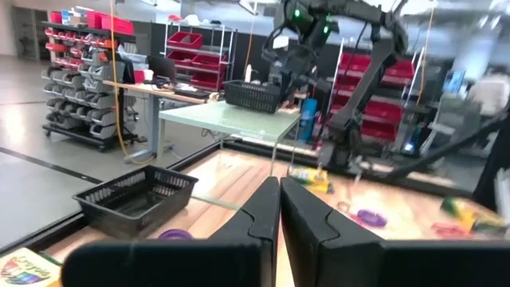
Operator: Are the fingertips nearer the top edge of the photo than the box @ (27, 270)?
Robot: Yes.
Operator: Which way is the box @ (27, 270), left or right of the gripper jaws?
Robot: Left.
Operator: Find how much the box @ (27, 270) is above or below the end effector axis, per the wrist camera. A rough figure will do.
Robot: Move 0.15 meters down.
